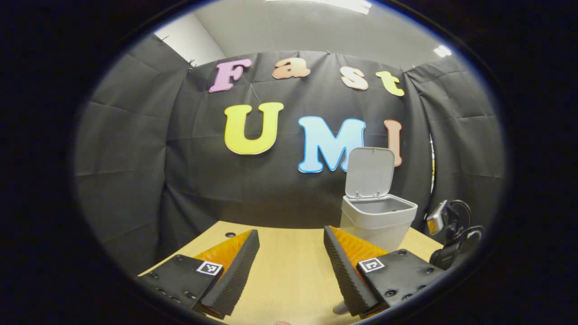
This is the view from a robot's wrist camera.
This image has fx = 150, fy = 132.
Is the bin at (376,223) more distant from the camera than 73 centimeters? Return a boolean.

False

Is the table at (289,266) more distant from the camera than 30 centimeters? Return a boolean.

True

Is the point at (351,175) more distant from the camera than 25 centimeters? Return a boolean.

True

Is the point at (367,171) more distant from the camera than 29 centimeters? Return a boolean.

True

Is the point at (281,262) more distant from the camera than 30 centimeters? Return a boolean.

True

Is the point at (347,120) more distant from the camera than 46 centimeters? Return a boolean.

True

